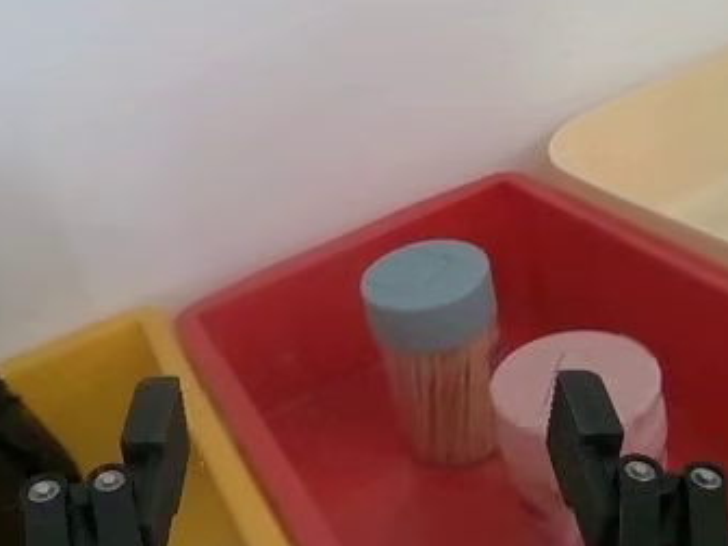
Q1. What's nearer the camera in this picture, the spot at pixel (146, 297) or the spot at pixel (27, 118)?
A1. The spot at pixel (27, 118)

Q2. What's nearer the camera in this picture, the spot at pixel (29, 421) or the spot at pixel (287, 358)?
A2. The spot at pixel (29, 421)

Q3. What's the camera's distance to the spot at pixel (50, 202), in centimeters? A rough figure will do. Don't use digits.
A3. Thirty-six centimetres

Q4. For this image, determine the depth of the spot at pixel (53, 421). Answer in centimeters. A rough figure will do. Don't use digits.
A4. Thirty-nine centimetres

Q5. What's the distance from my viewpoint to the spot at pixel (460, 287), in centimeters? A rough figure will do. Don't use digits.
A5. Thirty-four centimetres

